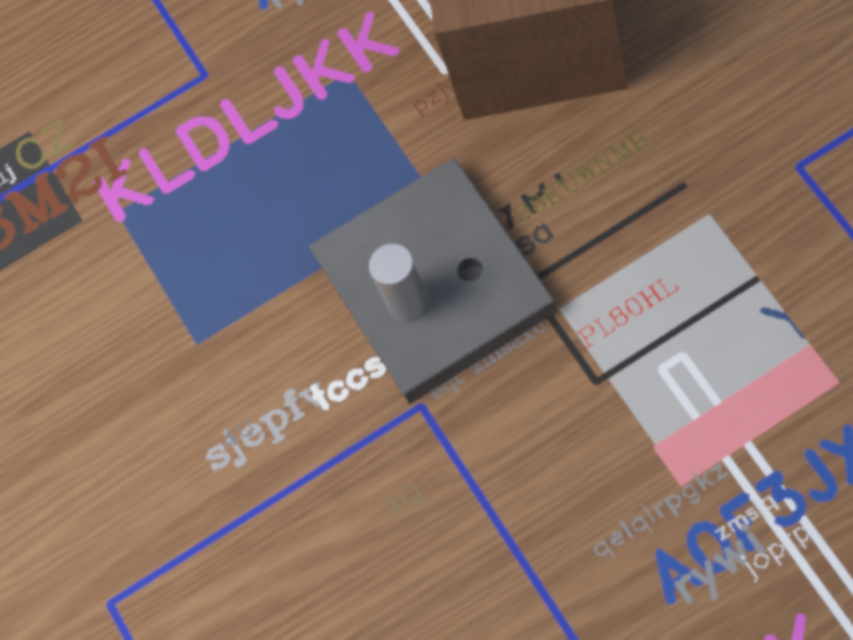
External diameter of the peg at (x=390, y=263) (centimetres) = 1.3
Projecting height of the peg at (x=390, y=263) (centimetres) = 2.9
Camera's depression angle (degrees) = 64
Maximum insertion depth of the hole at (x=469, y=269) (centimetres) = 0.6
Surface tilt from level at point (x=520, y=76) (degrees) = 90
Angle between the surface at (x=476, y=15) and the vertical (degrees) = 89
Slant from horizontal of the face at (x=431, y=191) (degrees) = 0
